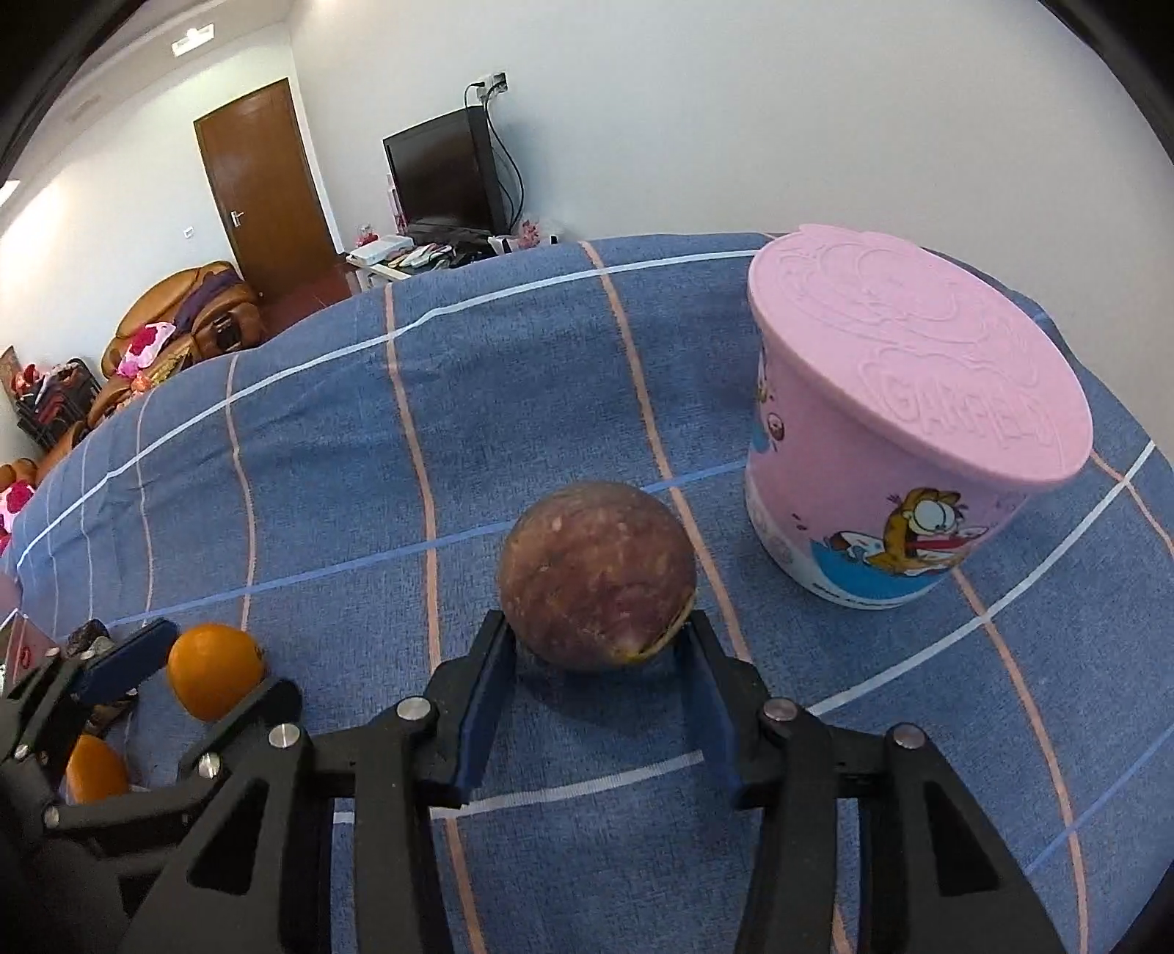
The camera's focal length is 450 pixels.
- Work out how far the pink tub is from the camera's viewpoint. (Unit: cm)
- 6.5 centimetres
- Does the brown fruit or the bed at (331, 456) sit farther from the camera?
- the bed
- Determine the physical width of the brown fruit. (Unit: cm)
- 4.8 centimetres
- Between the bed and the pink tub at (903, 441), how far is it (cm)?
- 18.7 centimetres
